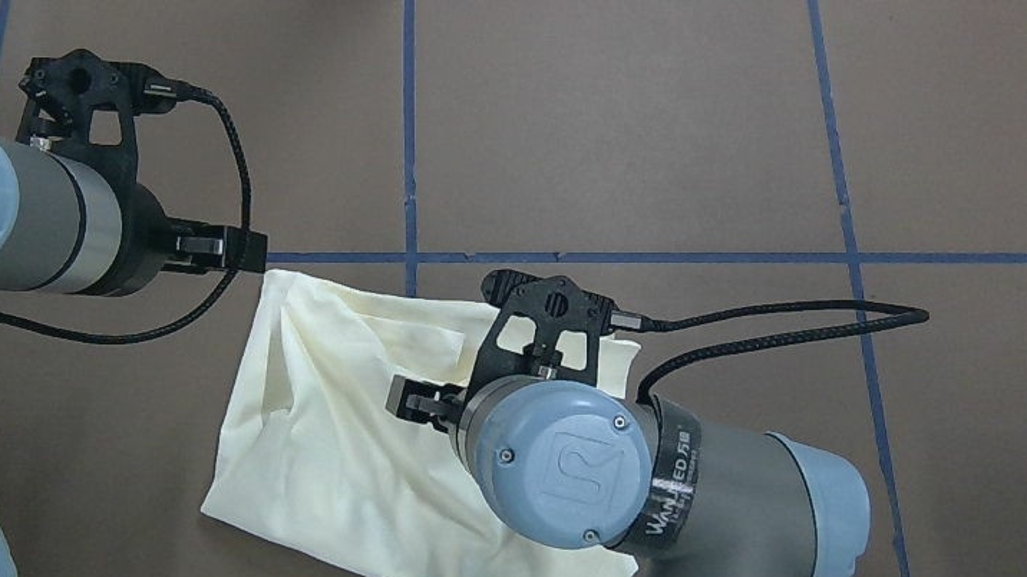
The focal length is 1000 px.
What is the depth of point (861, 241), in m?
0.905
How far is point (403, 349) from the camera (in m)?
0.820
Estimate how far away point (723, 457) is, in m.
0.486
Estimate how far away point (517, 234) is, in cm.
90.5
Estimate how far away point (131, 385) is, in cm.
85.6
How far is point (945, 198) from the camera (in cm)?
92.9
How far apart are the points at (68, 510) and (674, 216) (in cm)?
58.7
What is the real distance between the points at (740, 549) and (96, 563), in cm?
52.7
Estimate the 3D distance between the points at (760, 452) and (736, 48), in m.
0.621
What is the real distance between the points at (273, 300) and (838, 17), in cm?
62.5
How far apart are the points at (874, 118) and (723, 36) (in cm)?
16.4
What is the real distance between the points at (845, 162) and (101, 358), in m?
0.699
